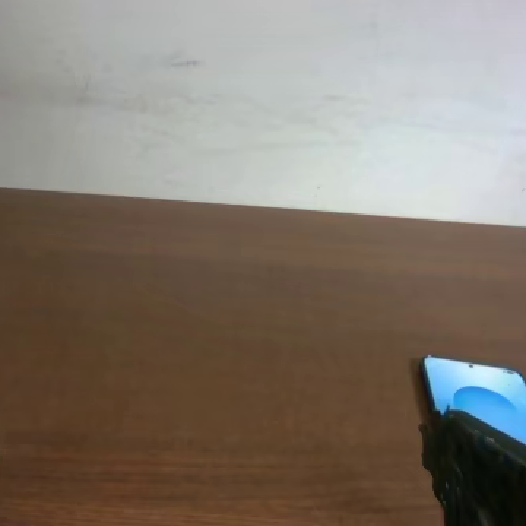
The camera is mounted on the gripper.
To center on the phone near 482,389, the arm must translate right.
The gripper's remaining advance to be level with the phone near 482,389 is 7.9 in.
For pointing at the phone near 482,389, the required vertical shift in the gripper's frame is down.
